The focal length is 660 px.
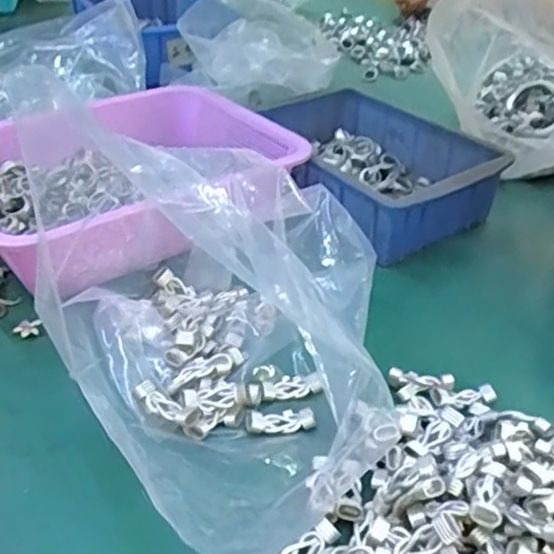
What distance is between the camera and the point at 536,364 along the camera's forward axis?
0.496m

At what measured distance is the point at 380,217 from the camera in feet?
1.871

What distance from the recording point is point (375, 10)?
1.245 meters

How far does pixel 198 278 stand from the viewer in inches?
21.04

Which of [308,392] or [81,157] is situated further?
[81,157]

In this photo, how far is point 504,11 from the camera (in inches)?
25.98

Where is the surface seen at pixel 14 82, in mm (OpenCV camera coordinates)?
(-322, -239, 811)

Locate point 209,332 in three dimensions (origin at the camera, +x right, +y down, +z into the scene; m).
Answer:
(-0.049, 0.041, 0.482)

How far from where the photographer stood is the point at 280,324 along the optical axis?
49.8 centimetres

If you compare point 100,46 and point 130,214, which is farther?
point 100,46

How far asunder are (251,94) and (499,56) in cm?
31.0

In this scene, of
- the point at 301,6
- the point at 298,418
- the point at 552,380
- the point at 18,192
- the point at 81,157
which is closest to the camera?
the point at 298,418

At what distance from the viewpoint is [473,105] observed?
2.559ft

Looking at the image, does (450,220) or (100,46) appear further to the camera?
(100,46)

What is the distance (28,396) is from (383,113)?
0.499 m

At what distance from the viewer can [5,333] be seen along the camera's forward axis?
1.637 ft

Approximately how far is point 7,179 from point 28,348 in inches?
7.02

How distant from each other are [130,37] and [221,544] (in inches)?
28.36

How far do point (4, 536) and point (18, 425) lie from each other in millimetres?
78

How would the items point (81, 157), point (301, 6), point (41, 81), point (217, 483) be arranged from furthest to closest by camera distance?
point (301, 6)
point (41, 81)
point (81, 157)
point (217, 483)

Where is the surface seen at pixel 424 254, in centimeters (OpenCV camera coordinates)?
(13.9, -2.1, 61.4)

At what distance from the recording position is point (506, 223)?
0.675 m

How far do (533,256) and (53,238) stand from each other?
1.437 ft
